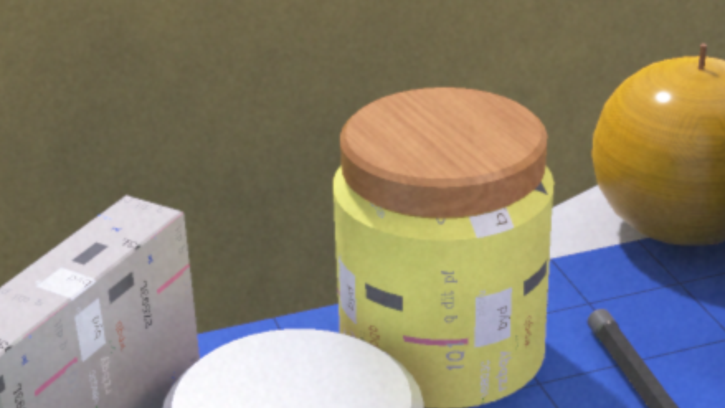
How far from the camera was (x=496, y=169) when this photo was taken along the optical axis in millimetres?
451

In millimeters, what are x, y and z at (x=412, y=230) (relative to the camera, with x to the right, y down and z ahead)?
(16, 9, 455)

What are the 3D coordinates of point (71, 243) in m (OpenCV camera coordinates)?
(-0.097, 0.013, 0.462)

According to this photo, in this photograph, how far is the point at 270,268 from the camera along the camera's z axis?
3.367 ft

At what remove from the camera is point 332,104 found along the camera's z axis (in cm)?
100.5

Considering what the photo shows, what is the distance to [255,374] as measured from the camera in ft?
1.508

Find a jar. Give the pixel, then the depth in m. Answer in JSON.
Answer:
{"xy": [446, 240], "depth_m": 0.452}

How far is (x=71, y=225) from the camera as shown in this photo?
89.3cm

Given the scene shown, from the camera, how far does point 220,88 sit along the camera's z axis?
93.1cm

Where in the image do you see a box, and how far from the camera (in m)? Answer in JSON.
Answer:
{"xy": [76, 339], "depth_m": 0.442}

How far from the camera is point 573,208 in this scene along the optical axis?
0.613m

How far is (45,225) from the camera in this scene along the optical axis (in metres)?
0.879
